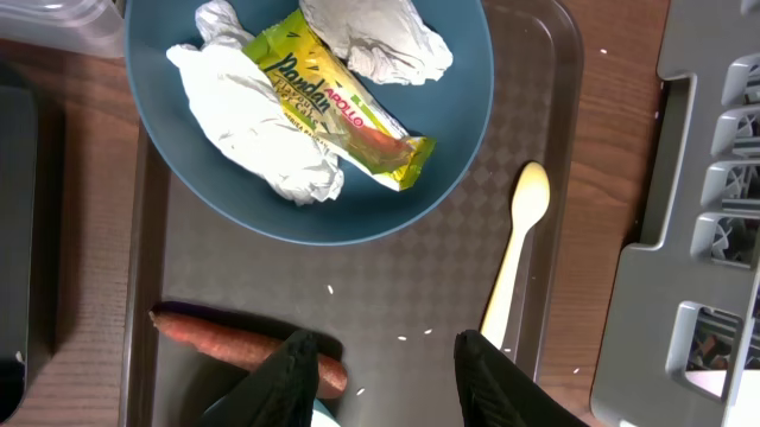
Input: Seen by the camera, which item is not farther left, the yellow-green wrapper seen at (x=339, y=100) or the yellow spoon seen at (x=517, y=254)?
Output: the yellow spoon
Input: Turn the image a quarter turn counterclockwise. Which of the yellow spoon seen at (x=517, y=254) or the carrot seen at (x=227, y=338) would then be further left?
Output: the yellow spoon
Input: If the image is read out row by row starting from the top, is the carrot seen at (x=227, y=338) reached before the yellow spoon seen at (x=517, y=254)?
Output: no
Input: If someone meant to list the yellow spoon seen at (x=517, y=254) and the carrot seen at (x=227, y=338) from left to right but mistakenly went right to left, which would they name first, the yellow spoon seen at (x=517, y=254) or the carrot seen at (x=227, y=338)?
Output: the yellow spoon
